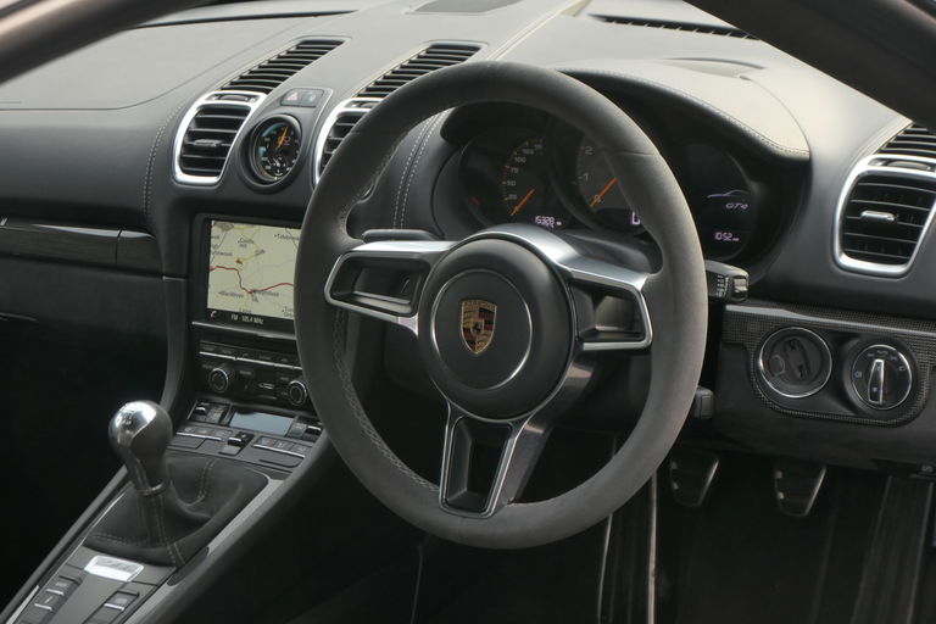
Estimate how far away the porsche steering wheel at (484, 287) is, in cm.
142.0
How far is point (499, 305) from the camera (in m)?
1.377
